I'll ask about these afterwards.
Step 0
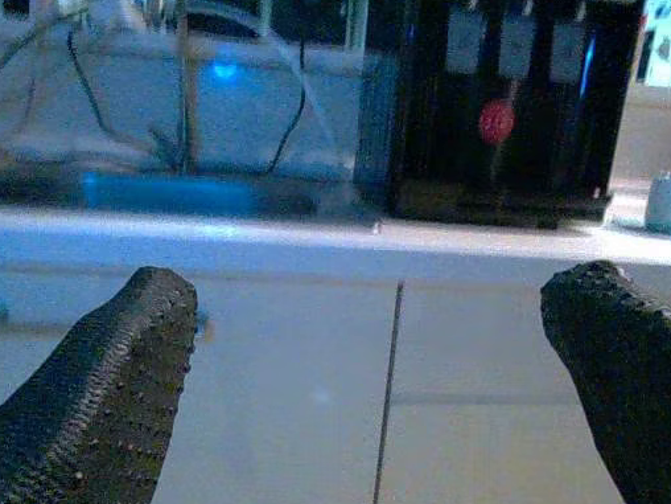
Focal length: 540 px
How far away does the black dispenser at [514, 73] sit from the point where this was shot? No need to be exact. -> 0.63m
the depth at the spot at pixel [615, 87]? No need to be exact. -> 0.64m
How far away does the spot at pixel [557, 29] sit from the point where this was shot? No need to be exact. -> 0.62m
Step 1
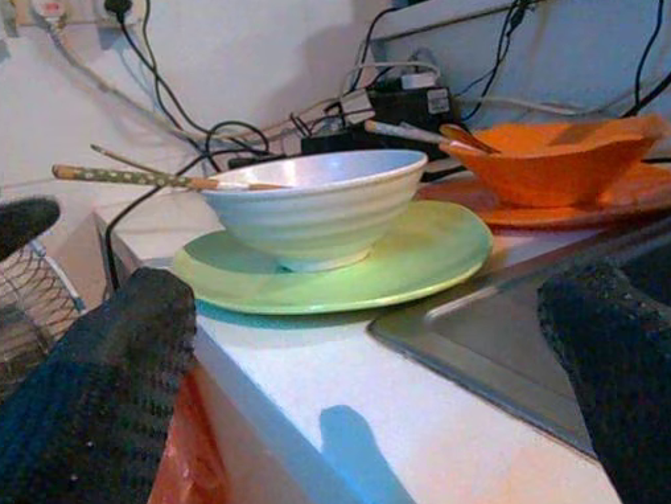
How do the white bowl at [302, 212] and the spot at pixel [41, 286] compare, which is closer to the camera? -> The white bowl at [302, 212]
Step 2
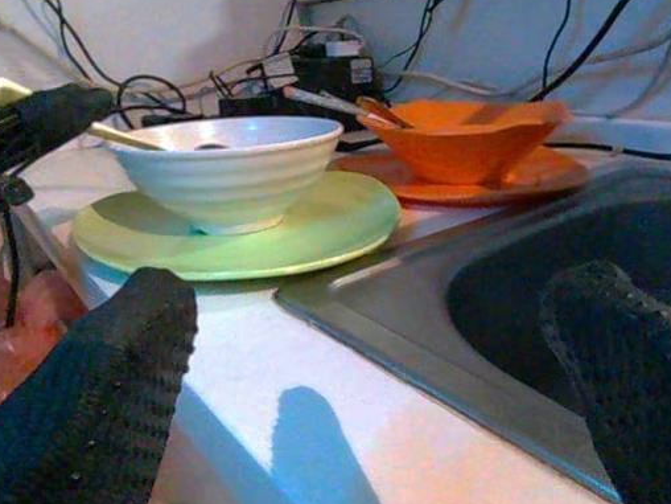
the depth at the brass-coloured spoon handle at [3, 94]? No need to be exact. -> 0.28m
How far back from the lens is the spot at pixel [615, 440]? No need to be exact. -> 0.08m
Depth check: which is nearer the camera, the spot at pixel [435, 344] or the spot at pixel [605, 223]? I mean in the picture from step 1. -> The spot at pixel [435, 344]
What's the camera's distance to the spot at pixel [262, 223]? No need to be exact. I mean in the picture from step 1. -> 0.32m
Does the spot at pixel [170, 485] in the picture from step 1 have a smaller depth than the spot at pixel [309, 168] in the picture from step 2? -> Nope
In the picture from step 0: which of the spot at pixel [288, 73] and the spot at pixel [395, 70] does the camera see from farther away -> The spot at pixel [288, 73]
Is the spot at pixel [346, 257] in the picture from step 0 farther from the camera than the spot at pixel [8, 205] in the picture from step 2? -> Yep
